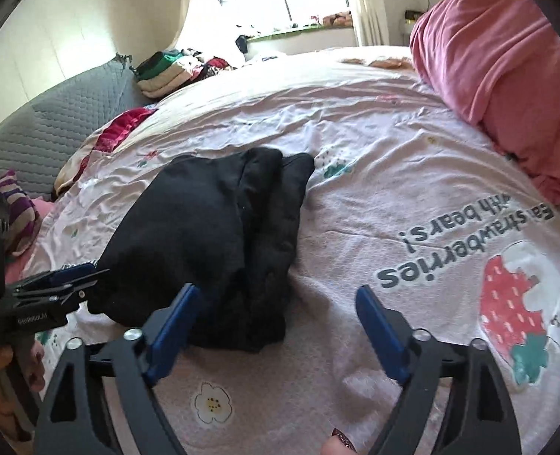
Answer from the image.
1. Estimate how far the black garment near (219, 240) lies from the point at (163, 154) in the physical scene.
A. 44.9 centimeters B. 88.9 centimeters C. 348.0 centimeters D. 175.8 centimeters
A.
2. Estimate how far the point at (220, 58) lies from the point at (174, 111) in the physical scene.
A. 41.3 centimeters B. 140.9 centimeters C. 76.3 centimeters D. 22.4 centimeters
B.
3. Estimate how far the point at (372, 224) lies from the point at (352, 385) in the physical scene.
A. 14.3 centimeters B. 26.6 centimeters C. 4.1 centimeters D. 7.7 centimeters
A.
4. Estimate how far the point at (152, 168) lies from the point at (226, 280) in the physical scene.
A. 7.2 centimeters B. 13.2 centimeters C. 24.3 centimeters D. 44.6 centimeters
D.
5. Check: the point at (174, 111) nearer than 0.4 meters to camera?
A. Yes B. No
B.
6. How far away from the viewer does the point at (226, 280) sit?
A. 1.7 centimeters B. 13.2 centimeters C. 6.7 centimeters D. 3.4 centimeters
B.
